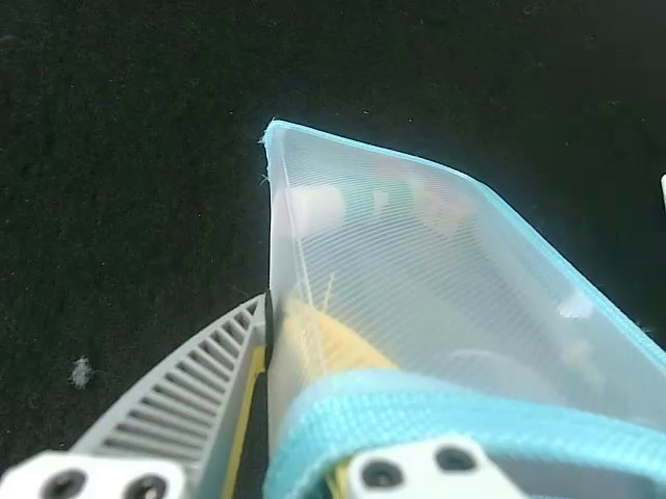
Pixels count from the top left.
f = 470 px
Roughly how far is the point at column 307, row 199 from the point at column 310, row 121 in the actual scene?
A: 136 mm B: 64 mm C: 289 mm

B

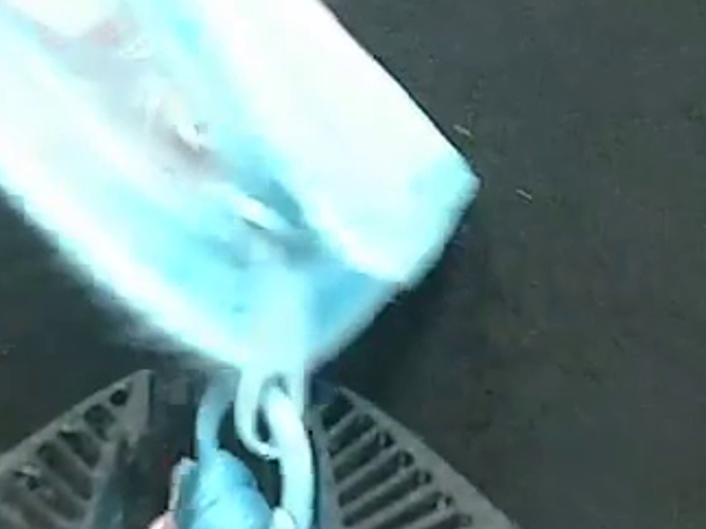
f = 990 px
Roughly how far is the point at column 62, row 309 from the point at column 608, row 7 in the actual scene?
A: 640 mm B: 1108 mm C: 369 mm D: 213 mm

D

